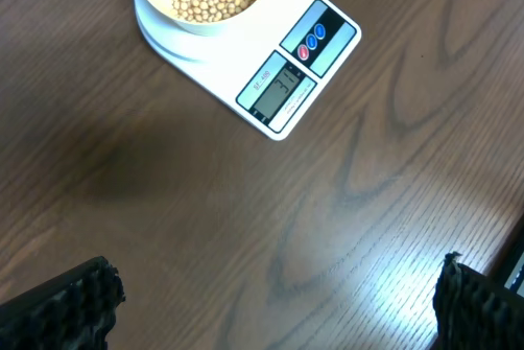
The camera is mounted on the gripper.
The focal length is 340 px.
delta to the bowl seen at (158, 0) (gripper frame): left: 11.0 cm, up: 7.0 cm, forward: 26.2 cm
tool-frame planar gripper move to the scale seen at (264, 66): left: 1.7 cm, up: 0.9 cm
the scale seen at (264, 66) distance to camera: 34.2 cm
